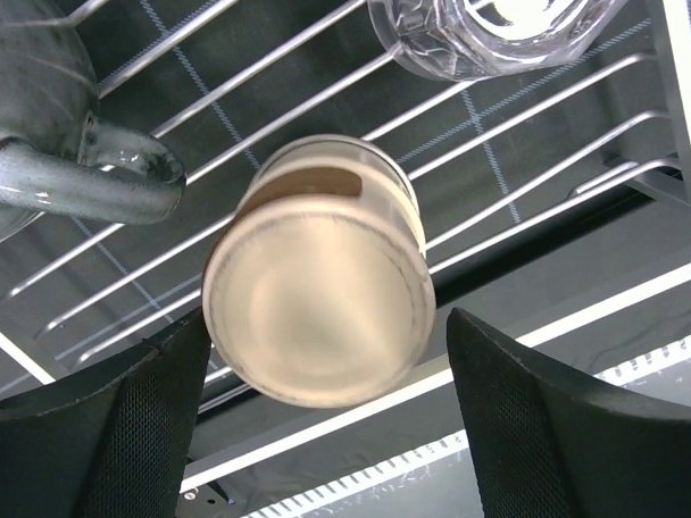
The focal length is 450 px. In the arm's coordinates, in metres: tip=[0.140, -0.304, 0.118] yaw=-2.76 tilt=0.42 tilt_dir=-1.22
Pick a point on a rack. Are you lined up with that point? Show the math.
Rack: pixel (676, 43)
Where the gripper would land: (328, 319)
Gap right in the image ≈ 0.115 m
Gap up in the image ≈ 0.085 m
Image right, in the arm's axes = (cos(yaw), sin(yaw)) = (cos(-2.76), sin(-2.76)) = (-0.928, -0.372)
Image up, in the arm's axes = (-sin(yaw), cos(yaw)) = (0.372, -0.928)
Move = gap right * image right + gap up * image up = 0.115 * (-0.928, -0.372) + 0.085 * (0.372, -0.928) = (-0.075, -0.122) m
Goal = tip + move = (0.140, -0.304) + (-0.075, -0.122) = (0.065, -0.426) m
Distance to move = sqrt((-0.075)^2 + (-0.122)^2) = 0.143 m
Lined up (within 0.02 m)? 0.143 >= 0.02, so no
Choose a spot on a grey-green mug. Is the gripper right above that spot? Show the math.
Grey-green mug: pixel (43, 143)
Where the gripper would land: (328, 319)
Gap right in the image ≈ -0.081 m
Gap up in the image ≈ 0.057 m
Image right, in the arm's axes = (cos(yaw), sin(yaw)) = (cos(-2.76), sin(-2.76)) = (-0.928, -0.372)
Image up, in the arm's axes = (-sin(yaw), cos(yaw)) = (0.372, -0.928)
Move = gap right * image right + gap up * image up = -0.081 * (-0.928, -0.372) + 0.057 * (0.372, -0.928) = (0.096, -0.023) m
Goal = tip + move = (0.140, -0.304) + (0.096, -0.023) = (0.236, -0.327) m
Distance to move = sqrt(0.096^2 + (-0.023)^2) = 0.099 m
Lined up (within 0.02 m)? 0.099 >= 0.02, so no
